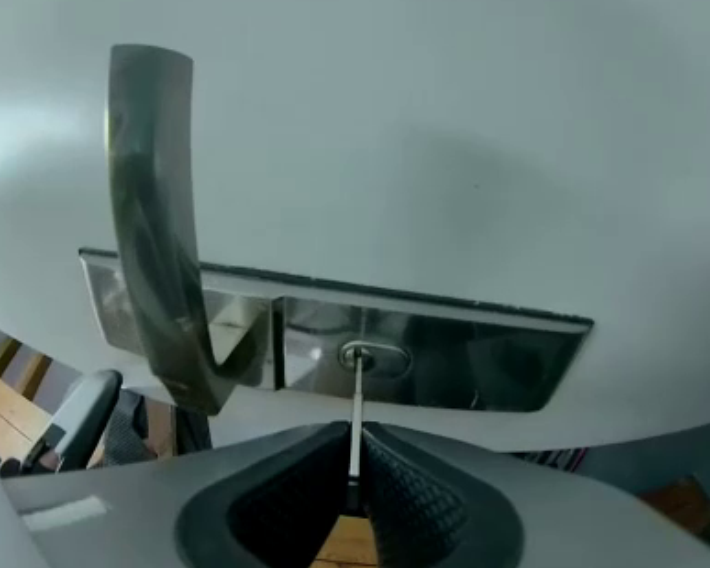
Query: So how far away from us is pixel (562, 323) in this picture? Tell me briefly.
Result: Close to 12.9 centimeters.
Query: Can you tell how far pixel (345, 345) is from the camera? Tell me briefly.
Result: 14.0 centimeters.
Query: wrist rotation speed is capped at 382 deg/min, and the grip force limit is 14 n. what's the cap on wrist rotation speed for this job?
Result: the wrist rotation speed is capped at 382 deg/min.
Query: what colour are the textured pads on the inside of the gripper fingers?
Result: the textured pads are black.
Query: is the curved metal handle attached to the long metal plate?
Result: yes, it is
Query: Quick check: how far is the lever at pixel (156, 239) from the plate at pixel (479, 350)? Answer in a sentence.
Result: I'd say 14.6 centimeters.
Query: Nearer to camera: the plate at pixel (479, 350), or the lever at pixel (156, 239)? Answer in a sentence.
Result: It's the lever.
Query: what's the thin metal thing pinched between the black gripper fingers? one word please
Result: key
